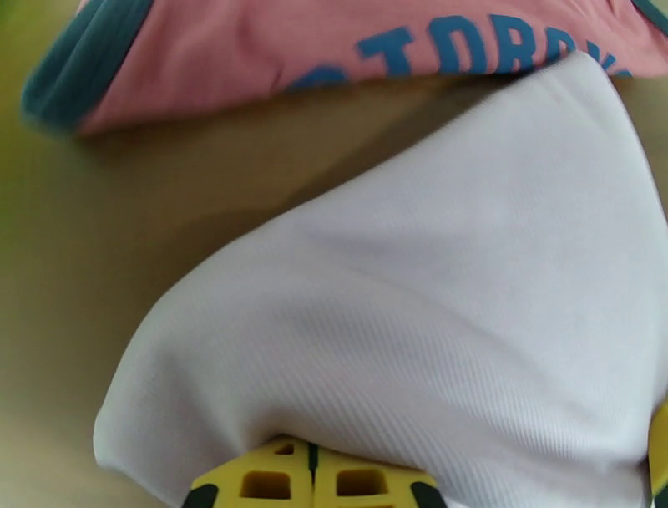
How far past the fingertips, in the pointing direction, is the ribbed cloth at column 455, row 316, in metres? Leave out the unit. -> 0.014
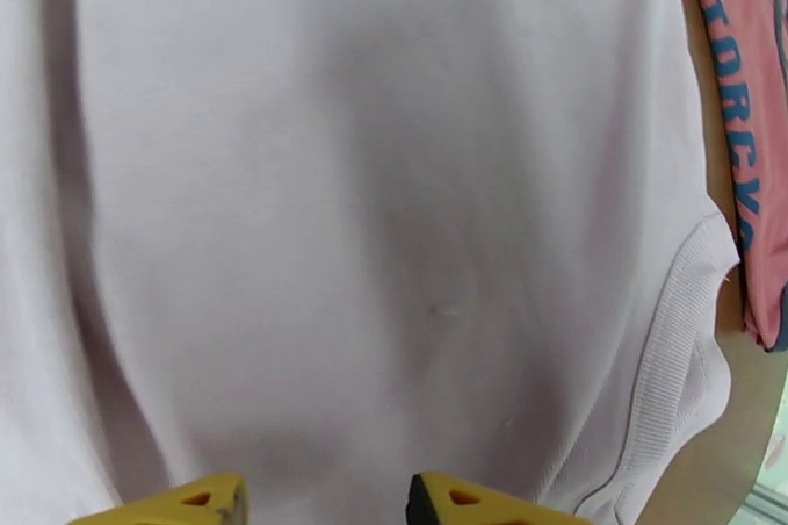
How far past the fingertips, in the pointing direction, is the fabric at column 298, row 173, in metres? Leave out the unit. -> 0.047
